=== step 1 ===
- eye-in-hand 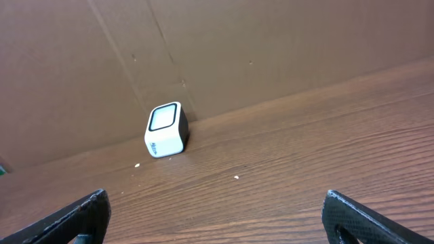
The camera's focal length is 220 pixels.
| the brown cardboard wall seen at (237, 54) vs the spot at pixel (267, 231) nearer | The spot at pixel (267, 231). |
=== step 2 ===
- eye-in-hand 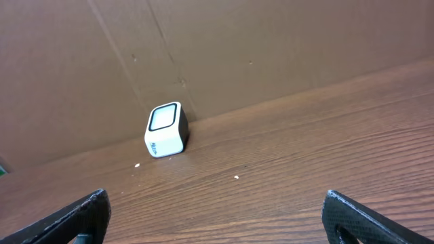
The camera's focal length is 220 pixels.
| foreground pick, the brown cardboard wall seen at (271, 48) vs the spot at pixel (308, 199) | The spot at pixel (308, 199). |
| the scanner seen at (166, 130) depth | 51.3 cm. |
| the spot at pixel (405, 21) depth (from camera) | 50.4 cm. |
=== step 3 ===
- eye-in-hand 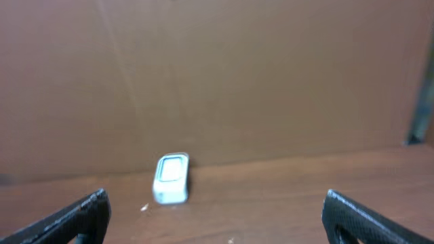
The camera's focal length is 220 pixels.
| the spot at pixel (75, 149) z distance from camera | 78.4 cm. |
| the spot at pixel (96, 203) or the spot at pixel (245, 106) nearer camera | The spot at pixel (96, 203). |
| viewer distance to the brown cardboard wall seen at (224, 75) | 62.3 cm. |
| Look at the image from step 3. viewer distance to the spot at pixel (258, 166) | 71.2 cm. |
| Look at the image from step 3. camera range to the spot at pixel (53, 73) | 66.2 cm. |
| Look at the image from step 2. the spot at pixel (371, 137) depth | 35.8 cm. |
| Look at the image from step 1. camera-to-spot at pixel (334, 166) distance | 33.0 cm. |
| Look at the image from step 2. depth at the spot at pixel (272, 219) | 28.8 cm. |
